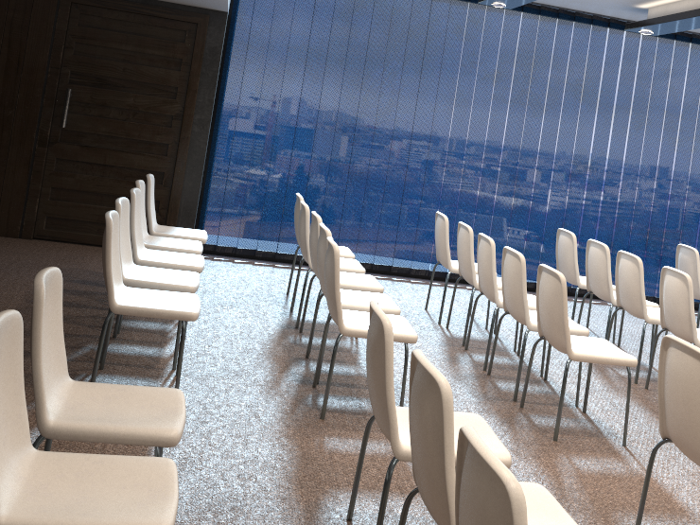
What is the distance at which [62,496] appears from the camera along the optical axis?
7.86ft

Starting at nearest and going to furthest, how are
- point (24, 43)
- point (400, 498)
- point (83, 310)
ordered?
point (400, 498), point (83, 310), point (24, 43)

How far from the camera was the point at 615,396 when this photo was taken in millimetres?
5732

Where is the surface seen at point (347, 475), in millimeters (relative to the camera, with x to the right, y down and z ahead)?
(-5, 922, 3924)

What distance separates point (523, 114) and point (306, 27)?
101 inches

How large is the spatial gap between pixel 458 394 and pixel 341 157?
3933 mm

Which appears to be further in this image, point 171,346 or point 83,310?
point 83,310

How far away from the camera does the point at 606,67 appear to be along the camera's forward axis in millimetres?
8874

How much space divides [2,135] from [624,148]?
648 centimetres

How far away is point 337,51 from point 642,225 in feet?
13.0

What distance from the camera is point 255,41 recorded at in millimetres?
8302

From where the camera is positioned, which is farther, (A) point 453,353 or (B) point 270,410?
(A) point 453,353

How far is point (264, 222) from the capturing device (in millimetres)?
8657

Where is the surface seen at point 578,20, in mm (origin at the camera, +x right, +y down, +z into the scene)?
(2522, -2637, 8747)

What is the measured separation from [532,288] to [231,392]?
531 centimetres

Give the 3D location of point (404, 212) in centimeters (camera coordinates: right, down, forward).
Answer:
(58, -53, 886)

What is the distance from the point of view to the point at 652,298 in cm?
948

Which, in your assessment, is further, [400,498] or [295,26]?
[295,26]

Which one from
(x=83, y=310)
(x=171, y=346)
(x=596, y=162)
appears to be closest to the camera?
(x=171, y=346)

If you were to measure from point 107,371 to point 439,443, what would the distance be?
2.89 m

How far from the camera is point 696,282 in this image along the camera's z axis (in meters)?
7.49

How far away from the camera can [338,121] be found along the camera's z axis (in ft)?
28.1

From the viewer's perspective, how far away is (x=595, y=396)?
18.6 feet
